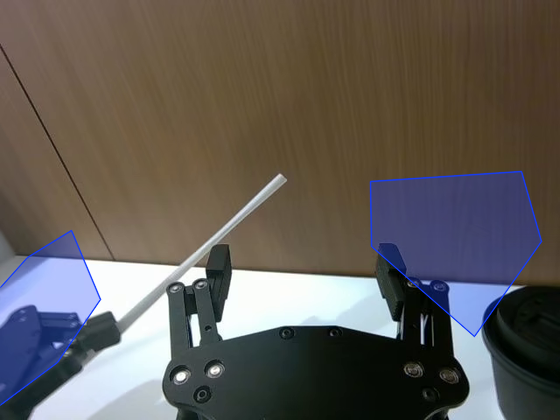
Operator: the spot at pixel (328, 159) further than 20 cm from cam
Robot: yes
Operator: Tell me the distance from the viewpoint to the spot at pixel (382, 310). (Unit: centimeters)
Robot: 41.4 cm
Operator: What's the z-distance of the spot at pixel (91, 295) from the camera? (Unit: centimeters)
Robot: 60.1 cm
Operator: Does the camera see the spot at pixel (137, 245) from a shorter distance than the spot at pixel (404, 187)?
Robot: no
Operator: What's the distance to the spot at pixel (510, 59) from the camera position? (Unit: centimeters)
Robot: 29.5 cm
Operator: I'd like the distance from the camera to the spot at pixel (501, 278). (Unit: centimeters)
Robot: 38.8 cm
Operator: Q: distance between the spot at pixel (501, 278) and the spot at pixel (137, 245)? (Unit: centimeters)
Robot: 57.2 cm
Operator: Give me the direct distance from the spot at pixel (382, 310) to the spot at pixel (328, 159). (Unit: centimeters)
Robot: 19.2 cm
